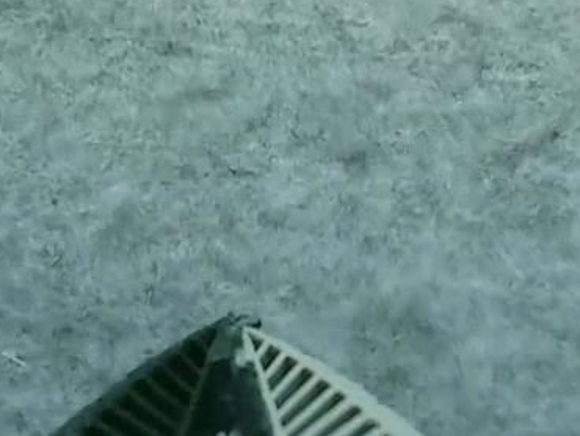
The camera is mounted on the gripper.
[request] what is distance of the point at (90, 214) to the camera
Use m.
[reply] 0.176 metres
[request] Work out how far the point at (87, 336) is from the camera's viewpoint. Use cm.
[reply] 16.5 centimetres
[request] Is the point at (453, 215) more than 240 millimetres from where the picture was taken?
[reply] no
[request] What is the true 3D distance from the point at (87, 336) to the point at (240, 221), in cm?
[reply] 4.6 centimetres
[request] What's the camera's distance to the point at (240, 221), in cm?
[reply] 17.7 centimetres
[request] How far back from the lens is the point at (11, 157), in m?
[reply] 0.181 metres
